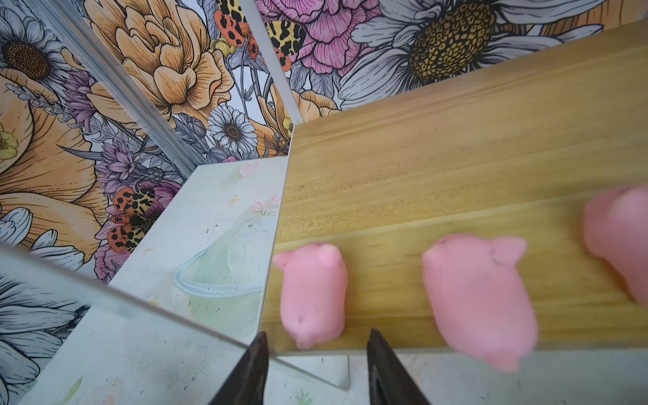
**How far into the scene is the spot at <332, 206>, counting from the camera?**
About 6.0 inches.

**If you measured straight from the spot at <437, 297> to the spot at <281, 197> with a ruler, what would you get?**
About 4.8 inches.

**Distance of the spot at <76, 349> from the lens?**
About 14.5 inches.

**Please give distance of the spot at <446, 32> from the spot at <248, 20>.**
About 10.9 inches.

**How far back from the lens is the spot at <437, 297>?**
About 3.3 inches.

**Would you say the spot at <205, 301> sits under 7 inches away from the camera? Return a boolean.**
False

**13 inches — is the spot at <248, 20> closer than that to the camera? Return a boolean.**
True

